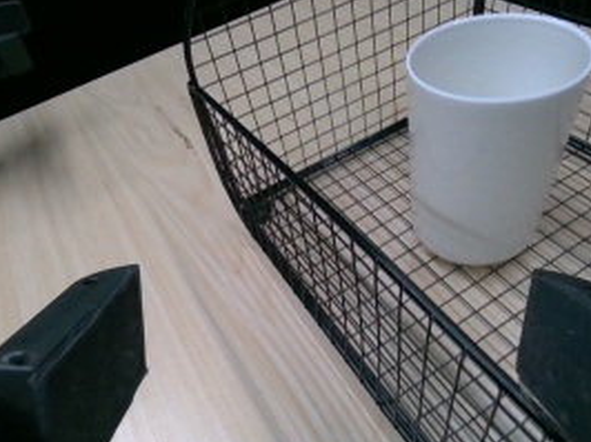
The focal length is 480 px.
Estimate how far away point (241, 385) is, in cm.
24.4
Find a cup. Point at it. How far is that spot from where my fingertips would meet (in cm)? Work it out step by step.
Where the fingertips would meet: pixel (321, 283), depth ≈ 11.2 cm
Cup: pixel (489, 134), depth ≈ 18.8 cm
Forward = object depth - fingertip depth = 18.8 - 11.2 = 7.6 cm
Right of the fingertips ≈ 7.2 cm
Down from the fingertips ≈ -5.4 cm
Straight-line distance = √(forward² + right² + down²) = √(7.6² + 7.2² + (-5.4)²) = 11.8 cm
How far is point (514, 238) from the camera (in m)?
0.236
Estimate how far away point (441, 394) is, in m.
0.222
